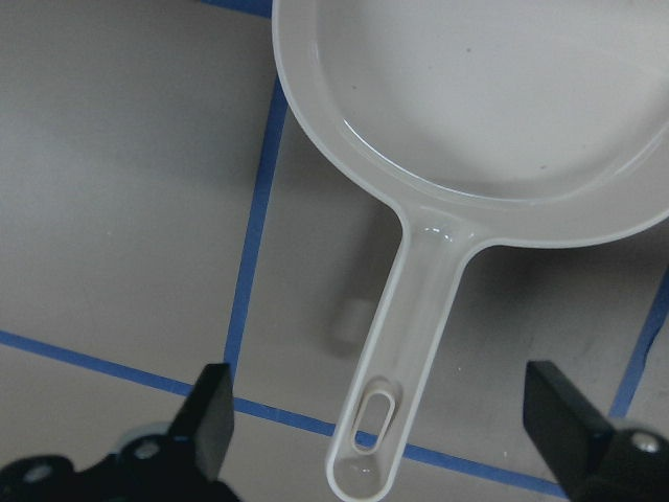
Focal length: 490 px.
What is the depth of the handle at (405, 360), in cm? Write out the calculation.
Actual size ≈ 3.0 cm
Edge pixels: (364, 348), (428, 368)
Size in the image = √((428 - 364)² + (368 - 348)²) = 67 px
Distance from the camera = focal length · actual size / size in the image = 490 · 3.0 / 67 = 21.9 cm
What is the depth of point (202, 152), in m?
0.287
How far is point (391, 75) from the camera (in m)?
0.266
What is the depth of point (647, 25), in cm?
25.0
